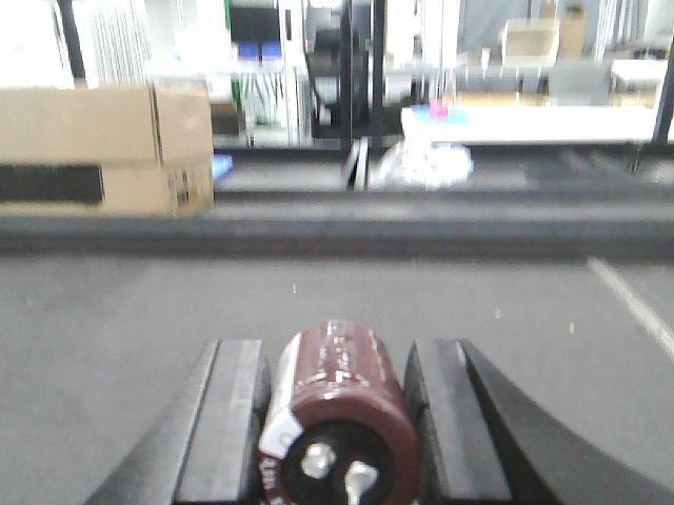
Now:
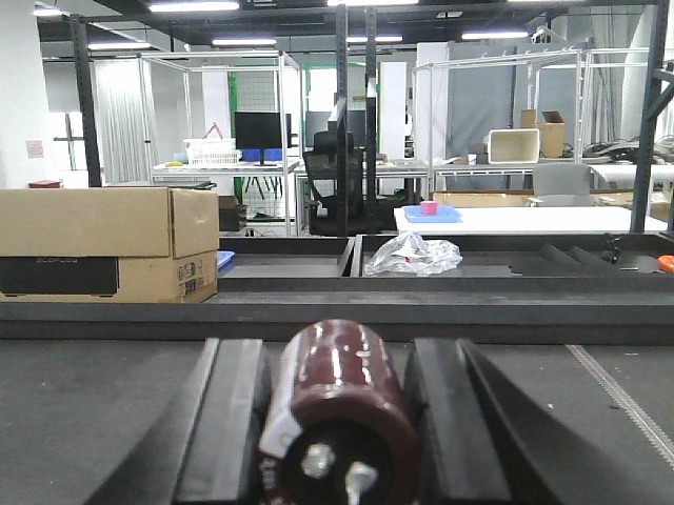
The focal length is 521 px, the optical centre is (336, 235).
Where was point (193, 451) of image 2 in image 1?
on the gripper
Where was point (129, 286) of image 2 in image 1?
[115, 197]
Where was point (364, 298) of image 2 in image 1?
[370, 213]
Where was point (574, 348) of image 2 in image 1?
[597, 264]
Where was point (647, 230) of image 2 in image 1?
[670, 141]
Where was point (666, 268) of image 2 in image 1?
out of view
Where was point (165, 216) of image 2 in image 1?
[150, 119]
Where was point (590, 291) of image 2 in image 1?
[613, 204]
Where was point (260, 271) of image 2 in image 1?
[259, 181]
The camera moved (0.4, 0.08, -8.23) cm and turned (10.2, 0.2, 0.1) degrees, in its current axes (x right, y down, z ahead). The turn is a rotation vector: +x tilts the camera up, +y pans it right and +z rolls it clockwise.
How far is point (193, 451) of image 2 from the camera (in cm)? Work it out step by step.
Same point in image 1: it moves with the camera, so can't triangulate
Depth by eye ≈ 7.8 cm
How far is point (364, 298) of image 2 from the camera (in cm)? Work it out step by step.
Same point in image 1: (370, 213)
Lens distortion: small
With the camera's turn undone = (370, 213) rotated by (-10.2, -0.2, -0.1) degrees = (368, 306)
Parallax in y = 306 - 298 = 8 px, too small to triangulate
Depth by eye ≈ 111.3 cm
